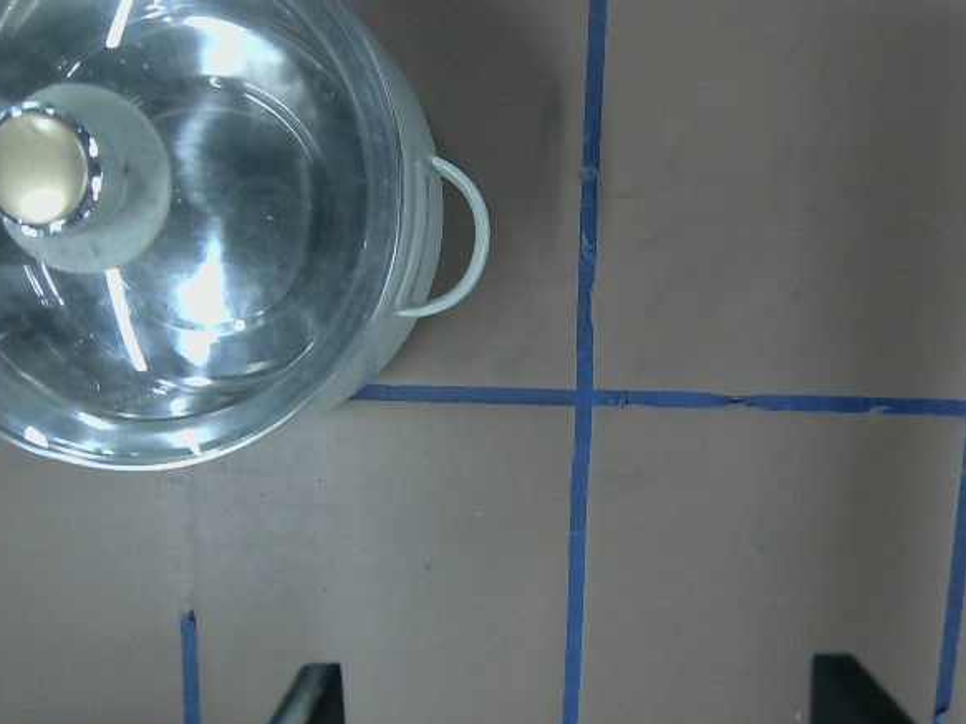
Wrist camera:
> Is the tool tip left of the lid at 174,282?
No
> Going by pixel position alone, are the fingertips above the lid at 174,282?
No
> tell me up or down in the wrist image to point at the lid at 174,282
Up
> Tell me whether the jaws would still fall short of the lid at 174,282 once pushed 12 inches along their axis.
No
